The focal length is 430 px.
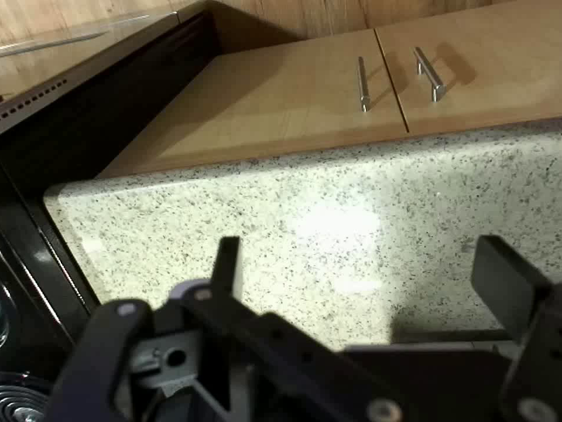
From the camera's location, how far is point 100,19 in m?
1.154

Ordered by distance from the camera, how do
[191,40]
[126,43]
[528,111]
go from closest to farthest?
[528,111] < [126,43] < [191,40]

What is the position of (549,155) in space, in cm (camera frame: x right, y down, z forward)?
(23.1, -4.7, 36.9)

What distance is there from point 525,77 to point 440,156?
0.920 ft

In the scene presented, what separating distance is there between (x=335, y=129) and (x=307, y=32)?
708mm

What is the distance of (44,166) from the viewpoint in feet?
1.597

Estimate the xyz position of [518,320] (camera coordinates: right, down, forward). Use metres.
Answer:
(0.073, 0.033, 0.132)

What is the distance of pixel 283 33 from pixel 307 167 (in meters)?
0.861

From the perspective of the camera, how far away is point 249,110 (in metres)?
0.673

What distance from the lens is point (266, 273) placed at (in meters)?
0.483

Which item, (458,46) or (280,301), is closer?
(280,301)

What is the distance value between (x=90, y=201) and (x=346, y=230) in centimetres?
27.6

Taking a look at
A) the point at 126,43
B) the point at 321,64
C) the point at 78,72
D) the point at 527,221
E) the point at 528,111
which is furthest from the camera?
the point at 321,64

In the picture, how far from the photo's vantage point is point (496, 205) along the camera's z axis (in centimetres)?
40.1

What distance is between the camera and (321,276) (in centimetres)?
47.6

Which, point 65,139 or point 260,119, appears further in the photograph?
point 260,119

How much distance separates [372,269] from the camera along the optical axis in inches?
18.16

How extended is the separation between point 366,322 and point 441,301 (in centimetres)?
8.8

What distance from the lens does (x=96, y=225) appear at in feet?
1.582

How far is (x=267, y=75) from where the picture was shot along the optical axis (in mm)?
842

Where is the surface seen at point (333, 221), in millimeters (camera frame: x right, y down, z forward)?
(54, 10, 434)

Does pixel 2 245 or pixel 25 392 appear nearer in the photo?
pixel 2 245

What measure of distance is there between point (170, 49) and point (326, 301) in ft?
2.000
